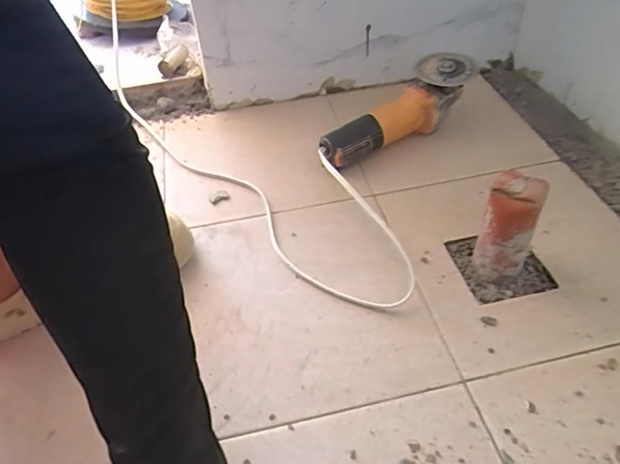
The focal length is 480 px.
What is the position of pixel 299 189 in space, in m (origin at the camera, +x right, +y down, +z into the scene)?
(-0.015, -0.064, 0.712)

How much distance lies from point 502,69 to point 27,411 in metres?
0.89

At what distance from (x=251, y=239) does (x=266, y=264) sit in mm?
46

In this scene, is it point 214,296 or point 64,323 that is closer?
point 64,323

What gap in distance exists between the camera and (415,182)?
69.7 cm

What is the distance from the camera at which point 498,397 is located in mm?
470

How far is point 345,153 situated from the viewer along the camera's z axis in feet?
2.28

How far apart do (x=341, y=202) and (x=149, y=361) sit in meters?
0.43

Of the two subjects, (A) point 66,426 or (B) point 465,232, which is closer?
(A) point 66,426

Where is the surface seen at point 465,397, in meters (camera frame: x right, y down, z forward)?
(0.155, 0.164, 0.473)

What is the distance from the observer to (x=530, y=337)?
51.4cm

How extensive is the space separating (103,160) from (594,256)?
0.56 m

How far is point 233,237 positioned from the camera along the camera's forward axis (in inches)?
24.89

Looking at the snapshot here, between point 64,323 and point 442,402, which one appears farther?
point 442,402

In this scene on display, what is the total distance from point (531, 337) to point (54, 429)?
1.640ft

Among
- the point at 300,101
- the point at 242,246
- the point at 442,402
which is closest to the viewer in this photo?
the point at 442,402

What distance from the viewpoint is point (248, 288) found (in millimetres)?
579

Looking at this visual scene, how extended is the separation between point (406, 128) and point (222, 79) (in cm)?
32.6

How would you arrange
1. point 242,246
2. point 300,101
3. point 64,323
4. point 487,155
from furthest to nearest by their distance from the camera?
point 300,101, point 487,155, point 242,246, point 64,323

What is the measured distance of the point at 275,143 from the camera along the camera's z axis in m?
0.80

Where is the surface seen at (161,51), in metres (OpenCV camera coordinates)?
(-0.285, -0.347, 0.916)

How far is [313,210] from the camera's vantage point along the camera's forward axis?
0.68 metres

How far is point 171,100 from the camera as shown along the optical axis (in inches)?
33.49
